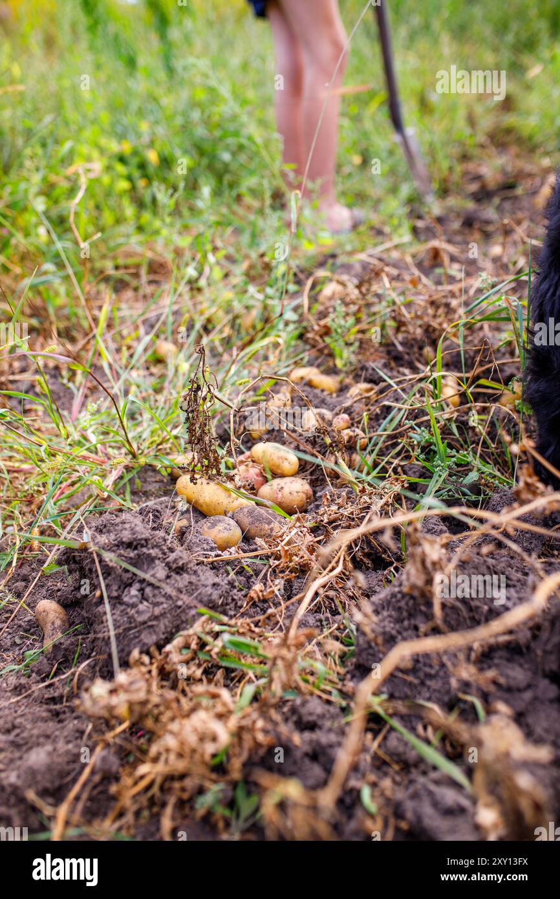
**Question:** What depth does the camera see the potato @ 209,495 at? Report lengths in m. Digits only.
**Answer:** 1.007

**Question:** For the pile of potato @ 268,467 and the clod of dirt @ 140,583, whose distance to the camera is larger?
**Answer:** pile of potato

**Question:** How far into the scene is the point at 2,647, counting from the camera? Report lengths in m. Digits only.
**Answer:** 0.928

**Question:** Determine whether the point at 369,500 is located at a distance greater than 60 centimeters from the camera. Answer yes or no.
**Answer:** yes

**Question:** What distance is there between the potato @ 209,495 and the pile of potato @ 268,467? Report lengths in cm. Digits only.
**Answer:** 8.9

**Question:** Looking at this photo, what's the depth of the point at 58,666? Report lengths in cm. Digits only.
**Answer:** 88.3

